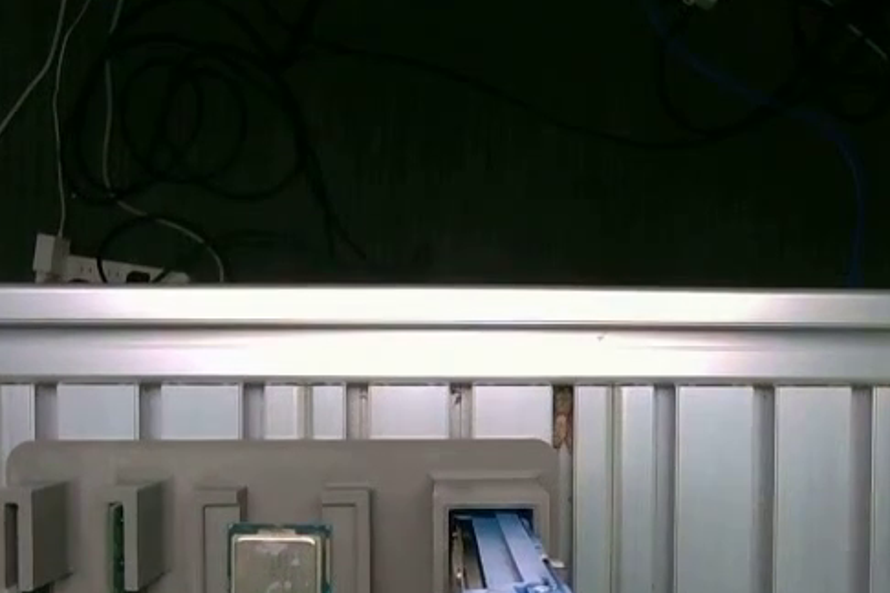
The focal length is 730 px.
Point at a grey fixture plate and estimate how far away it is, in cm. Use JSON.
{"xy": [392, 471], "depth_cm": 27.3}
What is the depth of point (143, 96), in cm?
109.3
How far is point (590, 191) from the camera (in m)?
1.109
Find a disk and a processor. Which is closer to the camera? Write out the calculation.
Disk: at (519, 568), depth ≈ 17.1 cm
Processor: at (277, 575), depth ≈ 25.9 cm
Depths: 17.1 < 25.9
Answer: disk
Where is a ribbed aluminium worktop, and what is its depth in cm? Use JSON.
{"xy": [815, 522], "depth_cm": 28.7}
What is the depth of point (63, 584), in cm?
26.9
